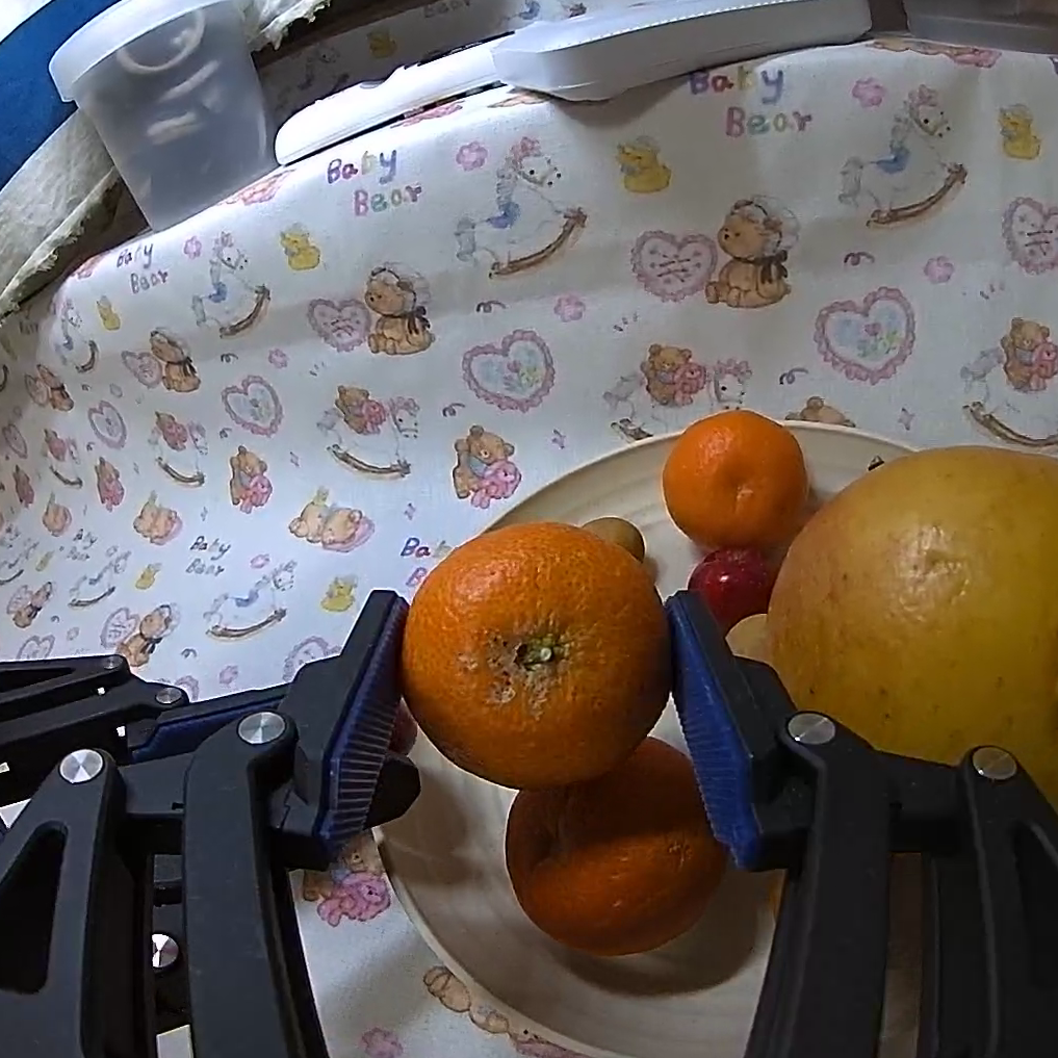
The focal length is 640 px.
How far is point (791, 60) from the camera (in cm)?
16.2
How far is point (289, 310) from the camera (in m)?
0.244
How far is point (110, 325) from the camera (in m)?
0.269
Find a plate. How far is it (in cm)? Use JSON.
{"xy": [447, 900], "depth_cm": 11.9}
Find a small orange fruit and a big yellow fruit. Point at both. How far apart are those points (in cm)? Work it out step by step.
Small orange fruit: pixel (535, 655), depth ≈ 9.5 cm
Big yellow fruit: pixel (974, 594), depth ≈ 7.6 cm
Difference across the image ≈ 6.6 cm
Depth difference = 9.5 - 7.6 = 1.9 cm
Total distance = √(difference across the image² + depth difference²) = √(6.6² + 1.9²) = 6.9 cm
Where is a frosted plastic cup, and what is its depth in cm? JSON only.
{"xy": [164, 78], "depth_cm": 20.6}
